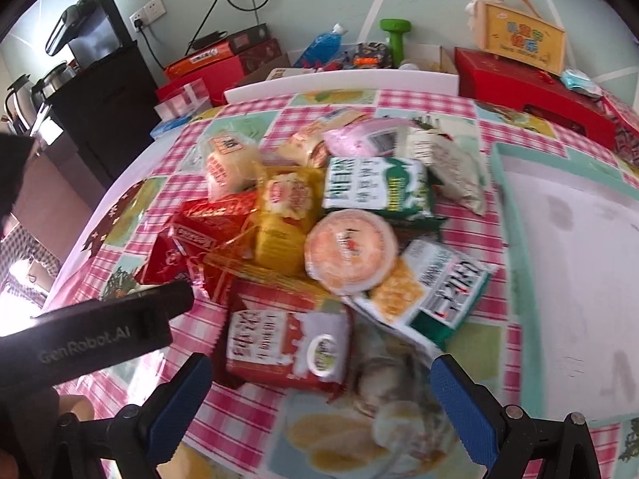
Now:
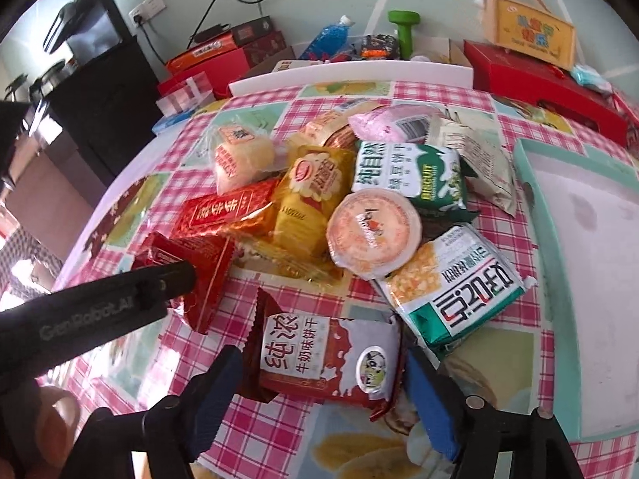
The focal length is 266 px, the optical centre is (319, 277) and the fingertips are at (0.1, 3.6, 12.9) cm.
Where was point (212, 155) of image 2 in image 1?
[205, 163]
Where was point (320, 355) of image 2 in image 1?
[278, 344]
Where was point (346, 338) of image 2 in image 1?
[299, 328]
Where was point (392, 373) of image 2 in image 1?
[342, 358]
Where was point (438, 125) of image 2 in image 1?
[407, 135]
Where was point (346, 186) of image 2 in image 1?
[317, 203]
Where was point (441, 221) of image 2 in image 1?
[410, 230]
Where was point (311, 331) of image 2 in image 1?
[270, 323]
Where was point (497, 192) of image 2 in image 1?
[466, 195]
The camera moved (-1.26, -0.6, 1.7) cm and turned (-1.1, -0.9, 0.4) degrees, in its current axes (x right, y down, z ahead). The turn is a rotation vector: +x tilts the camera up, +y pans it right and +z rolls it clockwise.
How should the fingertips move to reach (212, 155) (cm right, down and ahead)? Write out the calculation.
In image 1: (205, 163)
Lens distortion: too large to triangulate
Depth by eye ≈ 20.2 cm
Right of the camera ≈ -9.4 cm
Down from the camera ≈ -10.8 cm
From the fingertips = (right, down, depth) - fingertips = (-9.4, -10.8, 20.2) - (0.1, 3.6, 12.9) = (-9.5, -14.4, 7.3) cm
Is that point where the fingertips would close? no
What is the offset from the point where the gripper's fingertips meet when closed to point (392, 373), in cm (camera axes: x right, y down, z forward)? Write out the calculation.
In image 1: (342, 358)
Lens distortion: too large to triangulate
Depth by eye ≈ 10.9 cm
Right of the camera ≈ 3.2 cm
Down from the camera ≈ 4.2 cm
From the fingertips = (right, down, depth) - fingertips = (3.2, 4.2, 10.9) - (0.1, 3.6, 12.9) = (3.1, 0.6, -2.0) cm
Is that point where the fingertips would close? maybe
